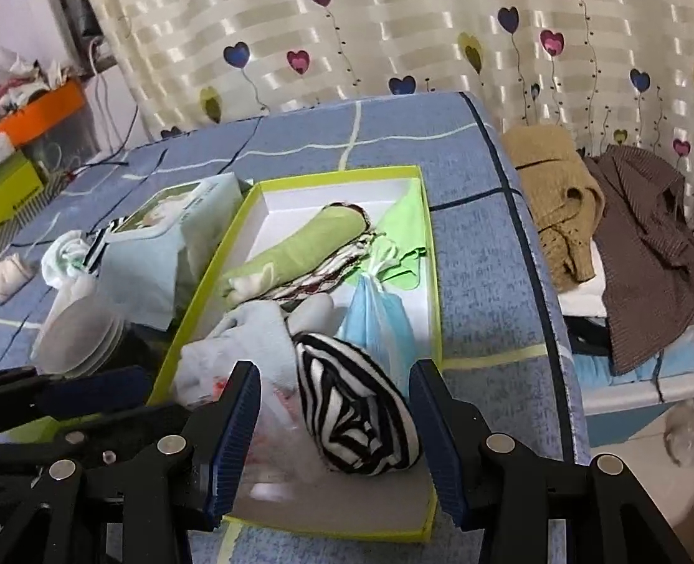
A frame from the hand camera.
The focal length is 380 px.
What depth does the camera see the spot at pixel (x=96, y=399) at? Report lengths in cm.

~14.6 centimetres

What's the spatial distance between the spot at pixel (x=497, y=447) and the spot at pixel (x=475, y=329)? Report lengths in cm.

~15.2 centimetres

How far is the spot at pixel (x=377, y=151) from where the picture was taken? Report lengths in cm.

~41.9 centimetres

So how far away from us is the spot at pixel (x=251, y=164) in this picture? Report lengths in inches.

~18.3 inches

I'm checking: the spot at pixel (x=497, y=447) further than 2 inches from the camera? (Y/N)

Y

